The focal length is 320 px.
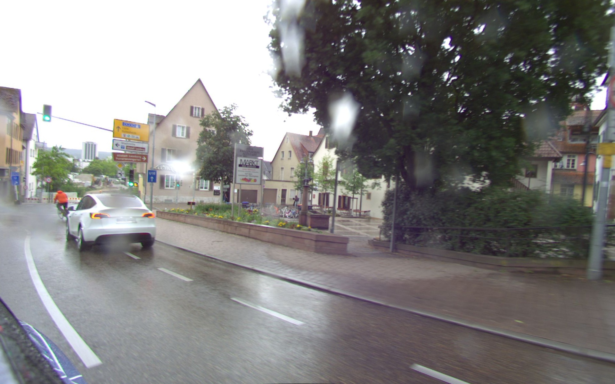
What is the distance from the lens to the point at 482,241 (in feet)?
26.5

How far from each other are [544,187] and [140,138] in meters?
21.8

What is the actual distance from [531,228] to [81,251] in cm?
1063

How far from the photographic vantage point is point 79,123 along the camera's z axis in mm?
19216

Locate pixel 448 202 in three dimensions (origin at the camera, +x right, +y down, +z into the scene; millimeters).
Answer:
(3981, 316, 8717)

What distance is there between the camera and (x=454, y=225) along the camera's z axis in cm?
841

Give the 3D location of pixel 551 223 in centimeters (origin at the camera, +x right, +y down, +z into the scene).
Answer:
(485, 62, 624)

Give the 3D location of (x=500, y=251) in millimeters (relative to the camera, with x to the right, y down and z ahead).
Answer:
(4592, 1368, 7416)

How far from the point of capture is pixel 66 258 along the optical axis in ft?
26.3

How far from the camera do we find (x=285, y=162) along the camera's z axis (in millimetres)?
52374

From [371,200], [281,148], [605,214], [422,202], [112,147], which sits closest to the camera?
[605,214]

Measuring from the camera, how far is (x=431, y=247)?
926cm

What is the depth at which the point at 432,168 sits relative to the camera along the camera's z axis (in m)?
11.1

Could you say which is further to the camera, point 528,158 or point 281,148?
point 281,148

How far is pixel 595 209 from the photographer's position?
595 cm

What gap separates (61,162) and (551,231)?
50.1m

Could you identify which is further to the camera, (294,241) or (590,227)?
(294,241)

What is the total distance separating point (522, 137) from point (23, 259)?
1270 centimetres

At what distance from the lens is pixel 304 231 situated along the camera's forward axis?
9.87 metres

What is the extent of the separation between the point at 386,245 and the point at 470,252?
142 inches

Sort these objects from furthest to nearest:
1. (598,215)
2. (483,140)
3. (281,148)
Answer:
(281,148) → (483,140) → (598,215)

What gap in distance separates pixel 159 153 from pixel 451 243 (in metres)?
37.9

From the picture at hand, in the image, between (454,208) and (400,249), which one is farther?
(400,249)
